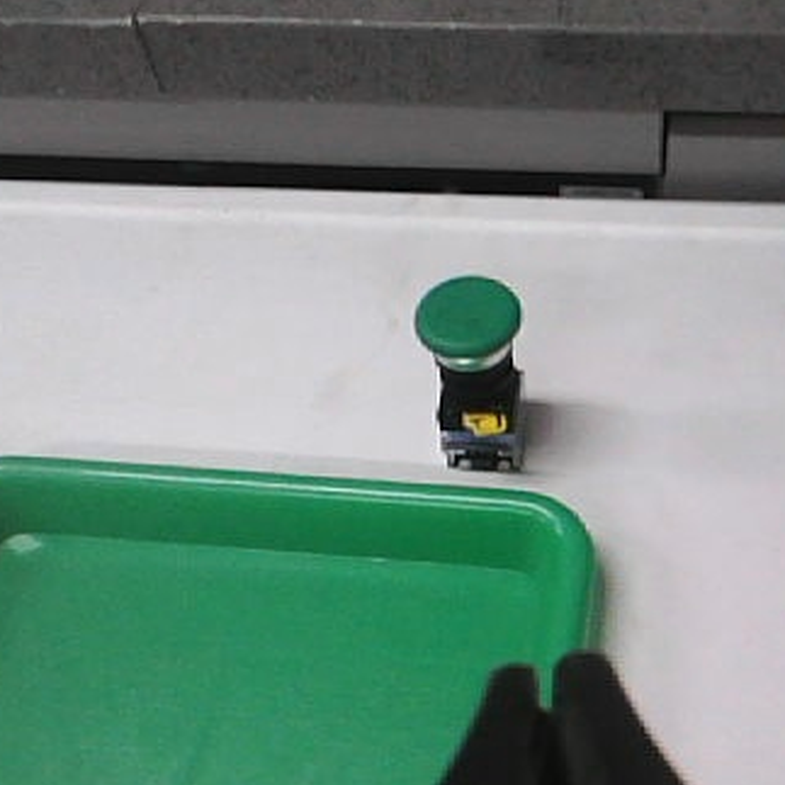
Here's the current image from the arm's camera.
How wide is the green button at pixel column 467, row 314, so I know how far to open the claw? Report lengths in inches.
Approximately 1.5 inches
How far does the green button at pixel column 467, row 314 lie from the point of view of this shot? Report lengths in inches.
Approximately 16.6 inches
